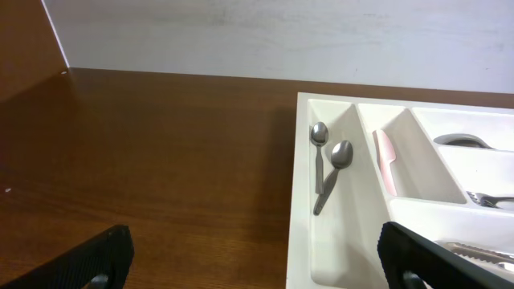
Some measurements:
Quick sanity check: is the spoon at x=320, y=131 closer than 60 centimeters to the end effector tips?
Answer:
yes
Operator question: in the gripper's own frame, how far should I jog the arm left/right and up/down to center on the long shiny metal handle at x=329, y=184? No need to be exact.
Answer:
9 centimeters right, 12 centimeters down
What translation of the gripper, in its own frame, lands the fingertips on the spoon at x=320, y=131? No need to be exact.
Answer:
10 centimeters right, 9 centimeters down, 30 centimeters forward
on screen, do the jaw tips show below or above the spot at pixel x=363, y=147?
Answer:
below
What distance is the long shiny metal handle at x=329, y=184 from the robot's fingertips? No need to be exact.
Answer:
26 centimeters
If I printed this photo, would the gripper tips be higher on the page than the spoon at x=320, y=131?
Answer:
no
